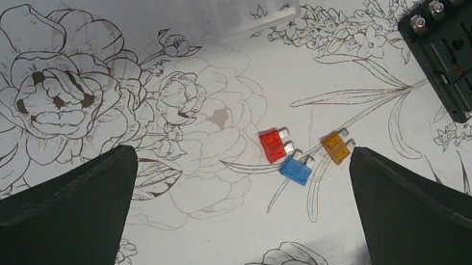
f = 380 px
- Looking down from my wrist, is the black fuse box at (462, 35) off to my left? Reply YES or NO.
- NO
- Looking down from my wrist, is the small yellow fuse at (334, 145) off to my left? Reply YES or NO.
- NO
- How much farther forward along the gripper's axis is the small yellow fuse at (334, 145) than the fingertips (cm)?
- 5.7 centimeters
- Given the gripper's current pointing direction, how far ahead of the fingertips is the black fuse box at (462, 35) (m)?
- 0.099 meters
